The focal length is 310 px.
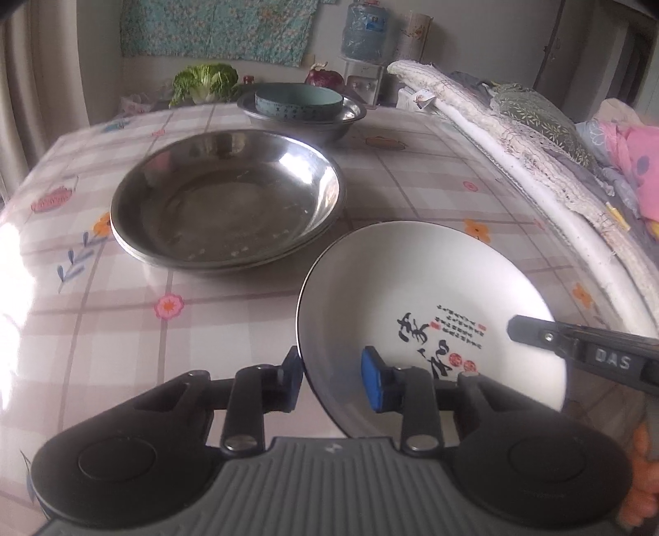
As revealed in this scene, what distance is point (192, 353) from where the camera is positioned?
0.168 metres

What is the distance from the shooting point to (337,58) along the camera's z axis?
162.5 centimetres

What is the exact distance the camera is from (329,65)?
1.712m

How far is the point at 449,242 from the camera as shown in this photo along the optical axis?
0.687 ft

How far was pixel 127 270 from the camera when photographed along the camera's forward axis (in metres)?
0.199

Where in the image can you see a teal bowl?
[299, 100]

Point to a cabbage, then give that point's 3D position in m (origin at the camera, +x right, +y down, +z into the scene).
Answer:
[203, 83], at (-0.281, -0.433, 0.528)

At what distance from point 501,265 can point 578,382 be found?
12.8cm

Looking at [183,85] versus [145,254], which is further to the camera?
[183,85]

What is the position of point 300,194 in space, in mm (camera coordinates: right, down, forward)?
(-29, -79, 273)

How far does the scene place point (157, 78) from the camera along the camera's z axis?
4.753 ft

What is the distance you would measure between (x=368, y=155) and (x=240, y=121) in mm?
200

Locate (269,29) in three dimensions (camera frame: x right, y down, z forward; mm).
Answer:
(-392, -1586, 1431)

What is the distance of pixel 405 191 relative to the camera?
0.318 meters

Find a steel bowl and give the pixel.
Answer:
[345,115]

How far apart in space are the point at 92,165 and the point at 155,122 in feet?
0.462

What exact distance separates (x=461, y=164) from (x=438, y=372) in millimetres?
342

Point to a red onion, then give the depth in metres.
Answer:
[324, 76], 0.582 metres

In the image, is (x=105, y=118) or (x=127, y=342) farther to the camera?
(x=105, y=118)

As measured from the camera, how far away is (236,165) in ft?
0.935

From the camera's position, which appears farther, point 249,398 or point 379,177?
point 379,177
